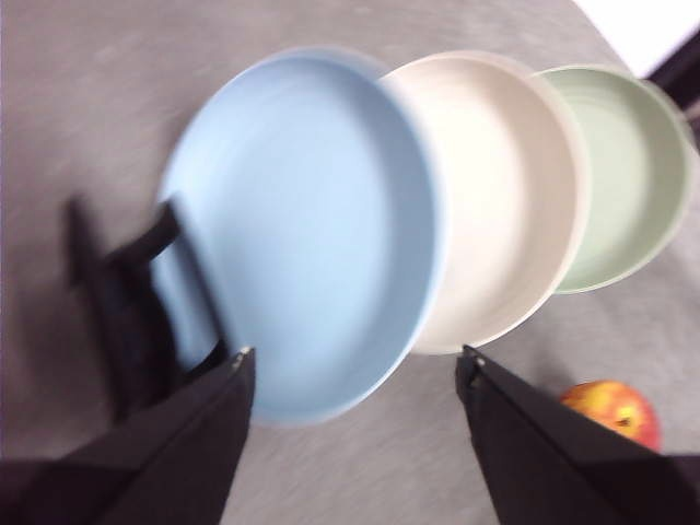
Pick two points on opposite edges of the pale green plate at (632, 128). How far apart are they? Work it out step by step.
Real size ≈ 17.8 cm
Edges: (612, 70), (628, 274)
Apparent size = √((628 − 612)² + (274 − 70)²) = 205 px
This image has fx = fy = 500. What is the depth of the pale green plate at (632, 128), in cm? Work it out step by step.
Depth = focal length × real size / apparent size = 500 × 17.8 / 205 = 43.4 cm
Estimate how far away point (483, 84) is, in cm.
33.7
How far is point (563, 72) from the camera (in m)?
0.44
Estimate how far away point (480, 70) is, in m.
0.33
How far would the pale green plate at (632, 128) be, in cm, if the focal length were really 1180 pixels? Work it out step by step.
Depth = focal length × real size / apparent size = 1180 × 17.8 / 205 = 102.5 cm
